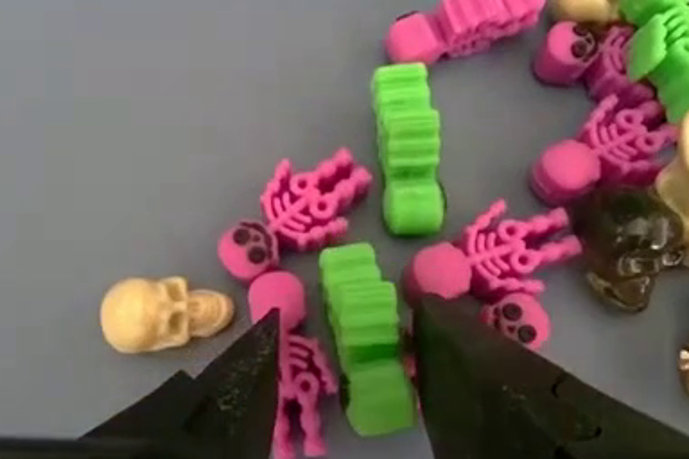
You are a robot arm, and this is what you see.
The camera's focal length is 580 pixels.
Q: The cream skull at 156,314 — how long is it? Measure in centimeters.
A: 2.5 centimeters
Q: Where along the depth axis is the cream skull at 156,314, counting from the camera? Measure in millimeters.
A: 108 millimeters
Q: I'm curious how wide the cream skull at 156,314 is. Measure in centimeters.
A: 1.3 centimeters
